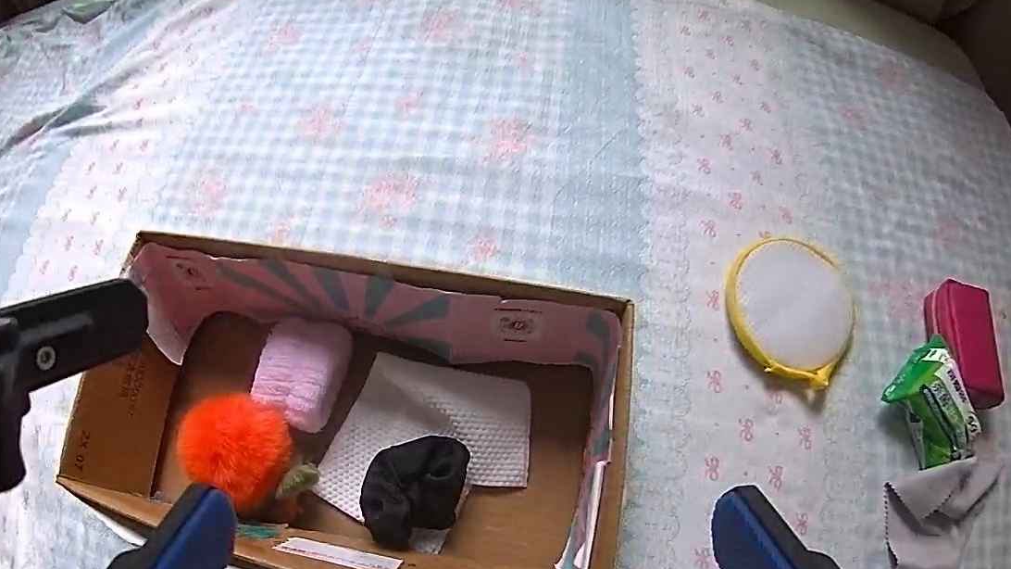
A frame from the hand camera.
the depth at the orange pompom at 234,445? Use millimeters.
Roughly 312 mm.
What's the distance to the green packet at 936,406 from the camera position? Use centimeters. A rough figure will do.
Roughly 30 cm.
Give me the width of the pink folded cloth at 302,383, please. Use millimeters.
Roughly 57 mm.
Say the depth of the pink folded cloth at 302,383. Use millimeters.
Roughly 345 mm.
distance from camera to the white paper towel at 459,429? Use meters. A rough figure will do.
Roughly 0.35 m.
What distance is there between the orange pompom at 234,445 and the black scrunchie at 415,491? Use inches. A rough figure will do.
Roughly 4 in.
